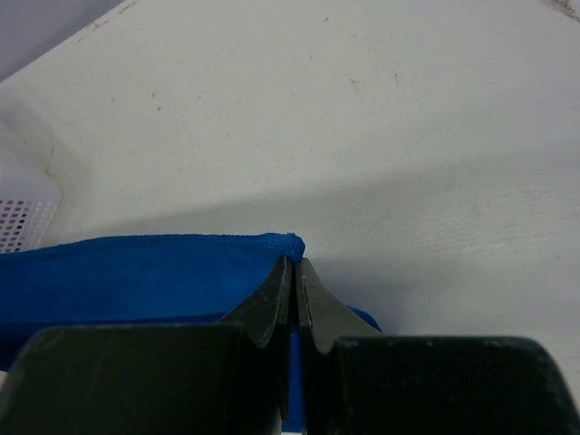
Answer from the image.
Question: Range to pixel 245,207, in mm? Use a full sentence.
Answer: The range from the camera to pixel 245,207 is 383 millimeters.

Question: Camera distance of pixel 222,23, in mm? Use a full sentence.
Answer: In camera coordinates, pixel 222,23 has a depth of 435 millimeters.

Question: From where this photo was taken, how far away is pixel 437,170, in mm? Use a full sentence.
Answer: Pixel 437,170 appears at a camera distance of 295 millimeters.

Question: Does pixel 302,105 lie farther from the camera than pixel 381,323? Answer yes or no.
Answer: Yes

